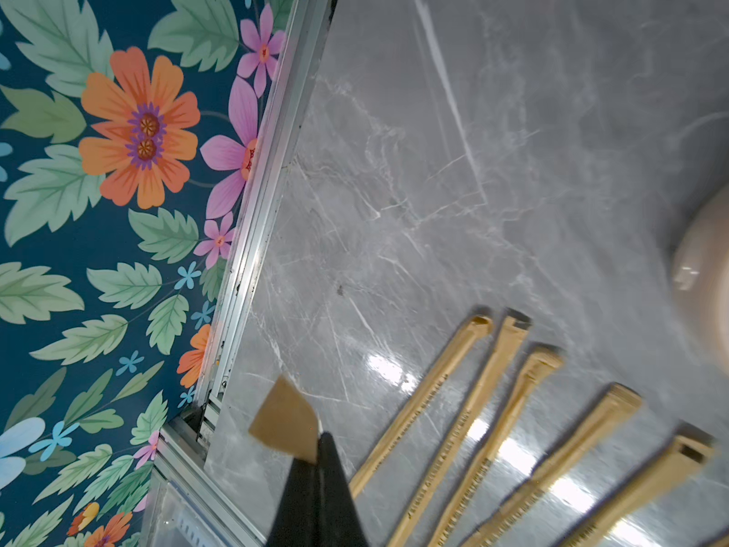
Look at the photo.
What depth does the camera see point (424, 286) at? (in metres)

0.229

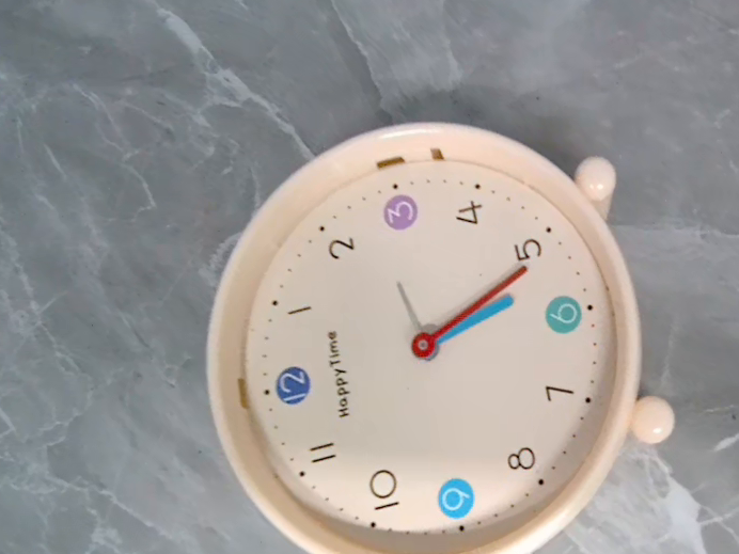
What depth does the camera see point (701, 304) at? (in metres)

0.216

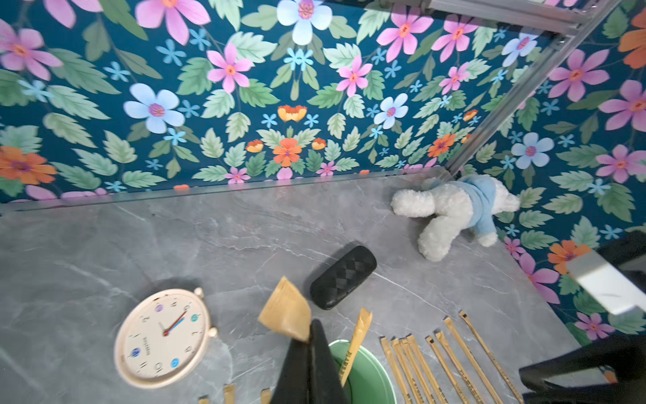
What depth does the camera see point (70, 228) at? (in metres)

0.430

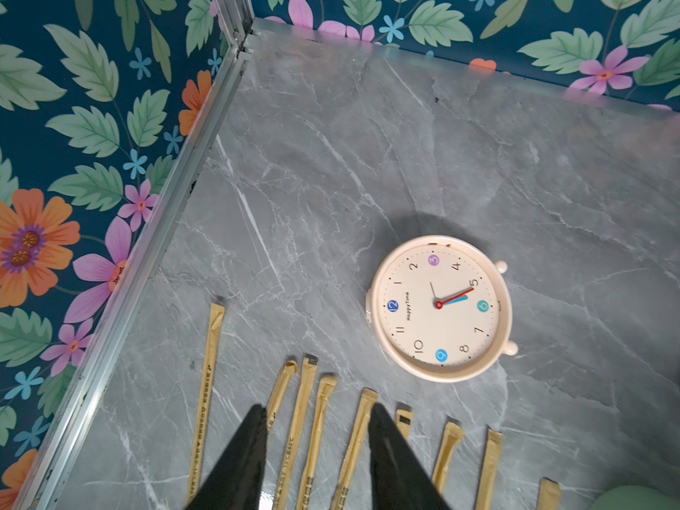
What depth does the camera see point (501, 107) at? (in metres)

0.360

